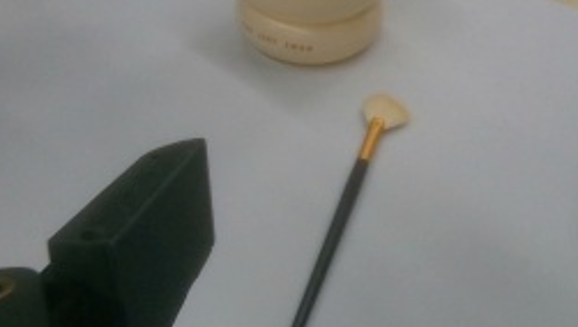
Let me know the depth of the brush at x=344, y=222. (Unit: inches) Leave out the unit. Answer: 9.9
Find the distance between point x=447, y=187 and the camera. (Unit: inches) Leave out the unit. Answer: 10.6
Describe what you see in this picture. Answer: A small fan-shaped brush with a dark handle and a gold-coloured collar lies on a pale surface near a cream-coloured round container, with a dark gripper finger at the left.
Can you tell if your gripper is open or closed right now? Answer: I can't tell for sure, because only one dark finger is clearly in view.
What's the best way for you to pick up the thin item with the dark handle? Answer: I should grip it gently around the middle of its handle and avoid squashing the soft tip.
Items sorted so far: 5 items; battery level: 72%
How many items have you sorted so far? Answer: 5 items
